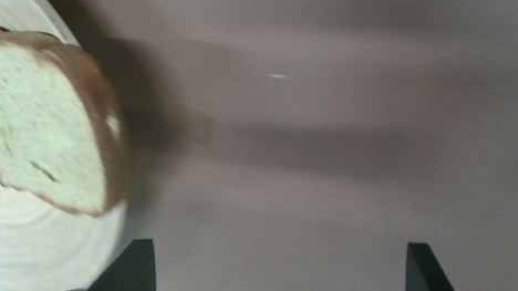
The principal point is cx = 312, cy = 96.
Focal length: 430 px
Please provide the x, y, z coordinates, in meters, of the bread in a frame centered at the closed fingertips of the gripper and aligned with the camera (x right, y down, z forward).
(-0.137, -0.059, 0.068)

